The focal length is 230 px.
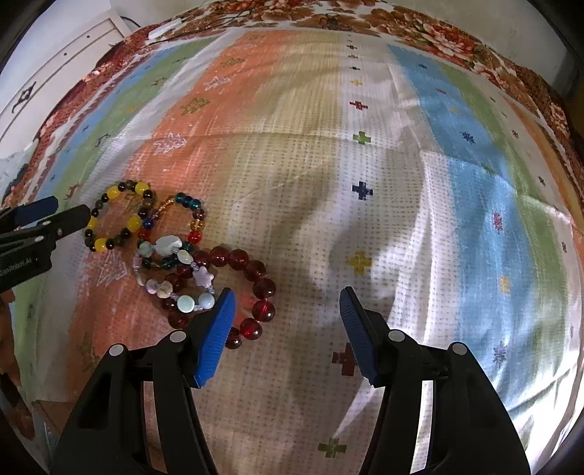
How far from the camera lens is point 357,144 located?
0.175 m

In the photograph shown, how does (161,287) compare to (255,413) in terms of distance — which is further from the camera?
(161,287)

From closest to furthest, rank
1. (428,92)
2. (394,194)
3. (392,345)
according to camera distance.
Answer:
1. (392,345)
2. (394,194)
3. (428,92)

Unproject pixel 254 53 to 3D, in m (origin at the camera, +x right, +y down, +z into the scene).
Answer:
(-0.062, -0.315, 0.280)

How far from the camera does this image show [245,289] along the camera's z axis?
0.438 ft

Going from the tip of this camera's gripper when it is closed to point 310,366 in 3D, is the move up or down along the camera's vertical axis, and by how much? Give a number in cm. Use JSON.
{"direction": "down", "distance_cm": 3.5}

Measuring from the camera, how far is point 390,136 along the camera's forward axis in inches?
7.07

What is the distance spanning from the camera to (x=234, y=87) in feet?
0.756

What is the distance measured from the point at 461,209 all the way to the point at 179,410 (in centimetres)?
21.3

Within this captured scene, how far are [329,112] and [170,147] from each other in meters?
0.165

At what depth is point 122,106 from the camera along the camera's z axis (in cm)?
25.0

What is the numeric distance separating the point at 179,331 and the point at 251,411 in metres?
0.073

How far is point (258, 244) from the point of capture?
0.145 metres

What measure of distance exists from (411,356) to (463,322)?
98mm

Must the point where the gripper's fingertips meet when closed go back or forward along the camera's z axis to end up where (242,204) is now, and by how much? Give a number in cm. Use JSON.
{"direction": "forward", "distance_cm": 2.8}

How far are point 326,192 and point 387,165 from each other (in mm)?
61

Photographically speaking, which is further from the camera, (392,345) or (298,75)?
(298,75)

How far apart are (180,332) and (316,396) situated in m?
0.083

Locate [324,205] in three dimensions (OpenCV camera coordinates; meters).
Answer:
(0.023, -0.023, 0.153)

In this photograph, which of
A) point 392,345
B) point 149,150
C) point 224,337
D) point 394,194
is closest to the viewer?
point 392,345

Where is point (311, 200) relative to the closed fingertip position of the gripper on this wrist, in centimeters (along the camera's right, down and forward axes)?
(1.3, -6.4, 2.6)

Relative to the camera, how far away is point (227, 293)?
0.350ft

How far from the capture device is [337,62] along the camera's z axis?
0.832 ft

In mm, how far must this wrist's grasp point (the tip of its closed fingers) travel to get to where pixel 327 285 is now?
22

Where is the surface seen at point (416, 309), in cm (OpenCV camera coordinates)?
(8.0, 4.5, 12.2)

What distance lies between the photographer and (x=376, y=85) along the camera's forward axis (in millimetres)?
223

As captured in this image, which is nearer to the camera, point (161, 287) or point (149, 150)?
point (161, 287)
